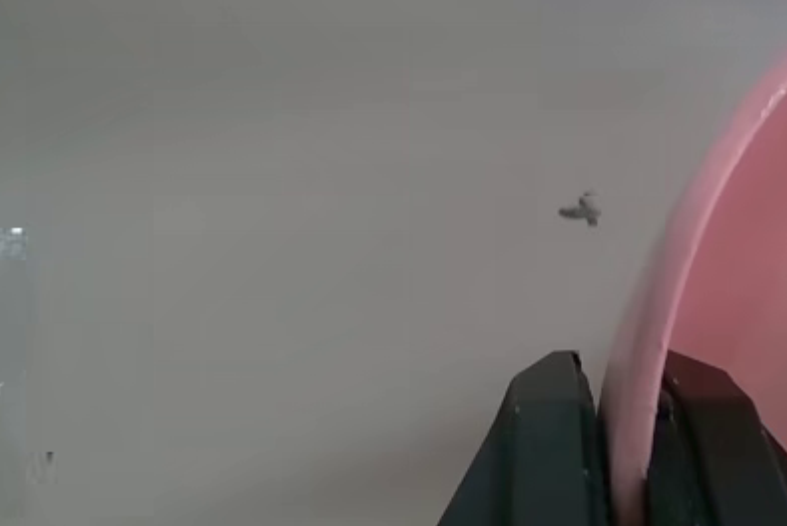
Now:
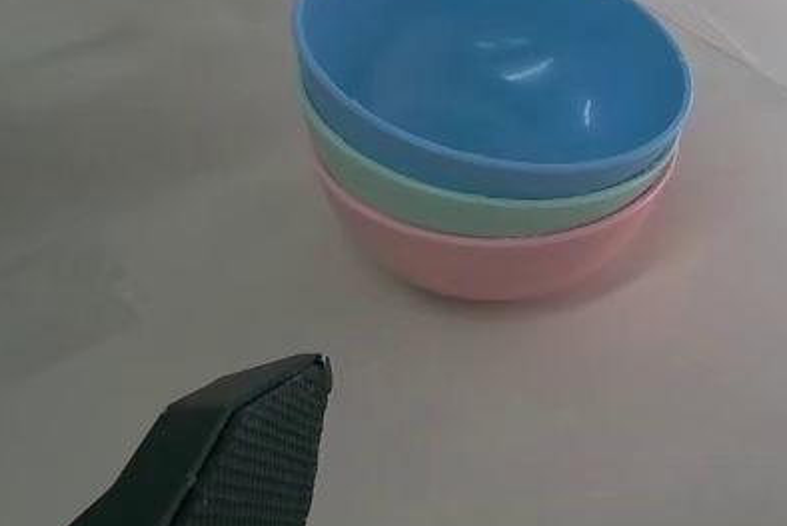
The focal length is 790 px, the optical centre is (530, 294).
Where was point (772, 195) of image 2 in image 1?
out of view
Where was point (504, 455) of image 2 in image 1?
out of view
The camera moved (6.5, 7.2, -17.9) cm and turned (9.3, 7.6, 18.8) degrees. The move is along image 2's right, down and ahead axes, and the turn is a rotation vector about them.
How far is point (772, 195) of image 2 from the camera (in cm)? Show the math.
Same point in image 1: out of view, so can't triangulate
Depth ≈ 34.1 cm
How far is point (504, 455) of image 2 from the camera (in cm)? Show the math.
Same point in image 1: out of view, so can't triangulate
Depth ≈ 24.1 cm
